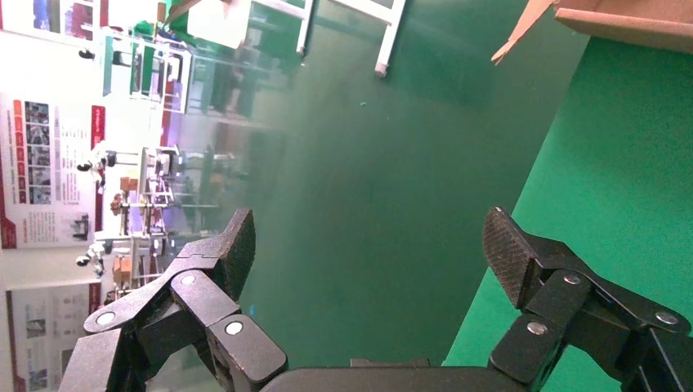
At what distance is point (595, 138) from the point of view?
28.8 centimetres

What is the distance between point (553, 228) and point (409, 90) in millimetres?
1149

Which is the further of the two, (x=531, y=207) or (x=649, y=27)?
(x=531, y=207)

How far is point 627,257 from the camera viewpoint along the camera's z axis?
0.895ft

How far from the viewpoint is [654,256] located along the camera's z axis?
260 millimetres

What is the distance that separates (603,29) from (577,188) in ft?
0.402

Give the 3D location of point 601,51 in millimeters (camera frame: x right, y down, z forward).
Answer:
(204, -120, 283)

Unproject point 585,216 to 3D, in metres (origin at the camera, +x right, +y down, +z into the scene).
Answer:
(0.199, 0.014, 0.295)

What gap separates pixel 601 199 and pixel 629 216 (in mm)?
23

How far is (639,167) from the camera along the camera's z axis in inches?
10.47

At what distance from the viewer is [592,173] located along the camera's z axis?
0.290 m

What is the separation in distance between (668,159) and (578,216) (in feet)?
0.235

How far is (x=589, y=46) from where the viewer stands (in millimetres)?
290

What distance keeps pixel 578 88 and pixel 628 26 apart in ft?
0.259

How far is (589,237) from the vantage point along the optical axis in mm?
293

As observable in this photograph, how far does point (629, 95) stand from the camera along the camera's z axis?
270mm

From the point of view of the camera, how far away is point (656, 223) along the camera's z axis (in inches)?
10.18

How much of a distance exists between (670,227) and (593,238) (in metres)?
0.049

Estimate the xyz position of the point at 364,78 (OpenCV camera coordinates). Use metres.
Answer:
(0.078, -0.541, 1.580)
